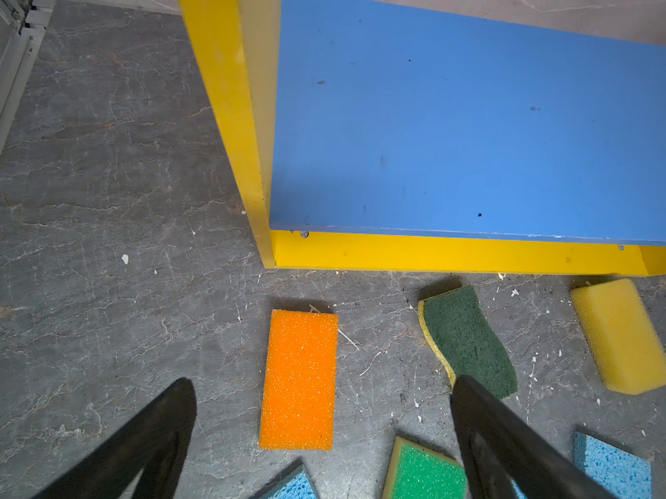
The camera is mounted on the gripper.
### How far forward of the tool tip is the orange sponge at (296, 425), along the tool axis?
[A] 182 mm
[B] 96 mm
[B]

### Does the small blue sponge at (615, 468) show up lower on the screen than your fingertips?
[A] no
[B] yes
[B]

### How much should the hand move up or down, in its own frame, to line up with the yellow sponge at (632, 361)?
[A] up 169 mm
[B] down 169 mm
[B]

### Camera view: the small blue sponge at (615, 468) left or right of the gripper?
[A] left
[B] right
[B]

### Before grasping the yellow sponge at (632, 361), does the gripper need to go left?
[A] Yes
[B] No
[B]

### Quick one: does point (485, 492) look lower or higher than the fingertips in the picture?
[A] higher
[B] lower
[B]

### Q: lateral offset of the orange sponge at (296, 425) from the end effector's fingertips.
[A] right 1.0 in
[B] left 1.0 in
[B]

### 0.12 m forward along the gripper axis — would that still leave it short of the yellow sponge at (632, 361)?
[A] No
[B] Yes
[B]

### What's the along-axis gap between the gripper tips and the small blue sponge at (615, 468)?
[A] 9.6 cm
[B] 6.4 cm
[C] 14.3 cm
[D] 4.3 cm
[A]

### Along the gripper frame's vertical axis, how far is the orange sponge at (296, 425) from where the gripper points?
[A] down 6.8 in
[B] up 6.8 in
[A]

